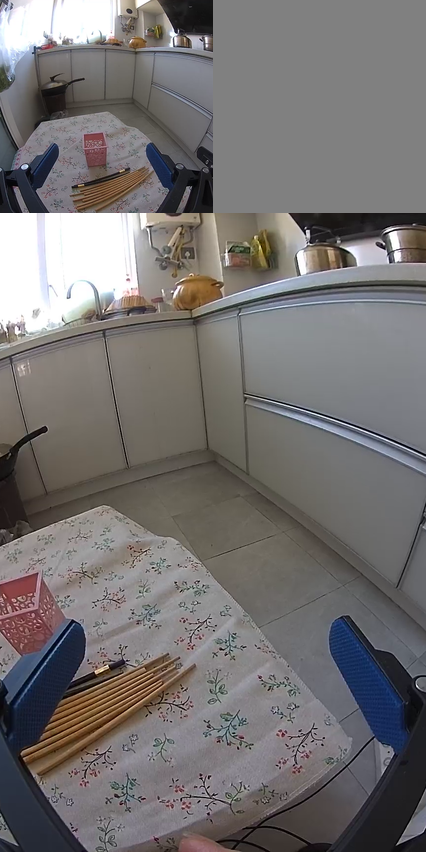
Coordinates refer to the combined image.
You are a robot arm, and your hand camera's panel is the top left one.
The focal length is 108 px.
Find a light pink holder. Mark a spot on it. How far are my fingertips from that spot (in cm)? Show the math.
Where the fingertips would meet: at (103, 142), depth ~ 13.1 cm
Light pink holder: at (95, 150), depth ~ 31.1 cm
Ahead = object depth - fingertip depth = 31.1 - 13.1 = 18.0 cm
Right of the fingertips ~ -2.2 cm
Down from the fingertips ~ 7.4 cm
Straight-line distance = sqrt(ahead**2 + right**2 + down**2) = sqrt(18.0**2 + (-2.2)**2 + 7.4**2) = 19.6 cm
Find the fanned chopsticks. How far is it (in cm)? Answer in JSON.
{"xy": [111, 189], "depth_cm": 27.2}
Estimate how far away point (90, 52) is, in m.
1.084
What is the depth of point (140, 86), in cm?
123.9
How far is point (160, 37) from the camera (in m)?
1.193
